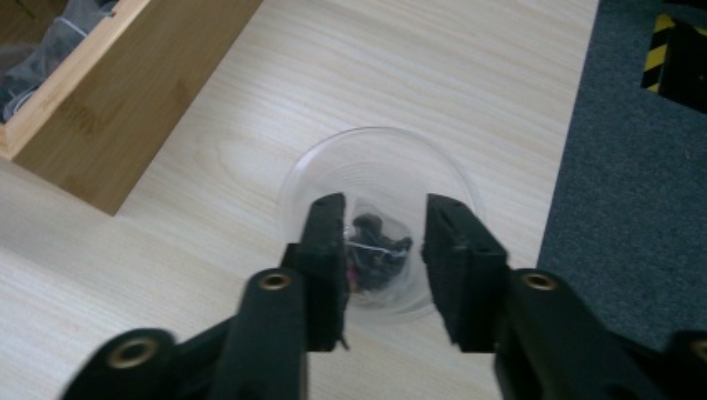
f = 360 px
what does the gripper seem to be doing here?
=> picking or placing a small bagged item
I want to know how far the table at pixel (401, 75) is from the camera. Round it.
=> Its depth is about 26 cm.
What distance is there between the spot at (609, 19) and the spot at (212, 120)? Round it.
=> Best guess: 141 cm.
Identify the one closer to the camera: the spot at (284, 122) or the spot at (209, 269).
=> Going with the spot at (209, 269).
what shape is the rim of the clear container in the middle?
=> The rim is round.
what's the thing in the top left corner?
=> a wooden box
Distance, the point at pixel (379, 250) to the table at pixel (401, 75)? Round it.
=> My estimate is 13 cm.
